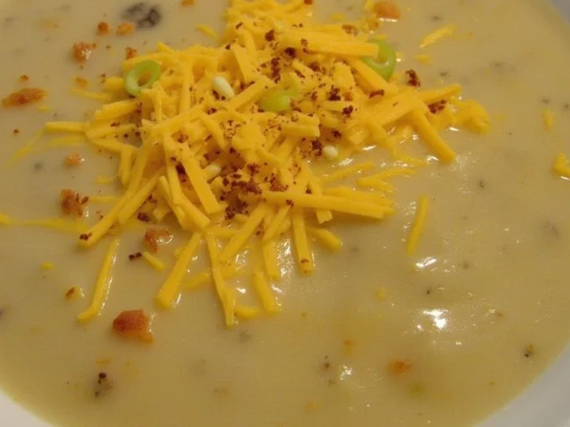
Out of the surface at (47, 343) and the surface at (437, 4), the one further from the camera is the surface at (437, 4).
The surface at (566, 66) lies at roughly 19.7 cm from the camera.
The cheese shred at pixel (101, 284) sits 17.1 cm from the camera.
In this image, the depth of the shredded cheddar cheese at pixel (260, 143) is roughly 17.4 cm.
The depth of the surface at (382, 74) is 18.9 cm.
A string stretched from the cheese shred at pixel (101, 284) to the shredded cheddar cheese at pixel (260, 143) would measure 3.5 cm.
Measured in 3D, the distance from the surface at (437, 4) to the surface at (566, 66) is 2.9 cm.
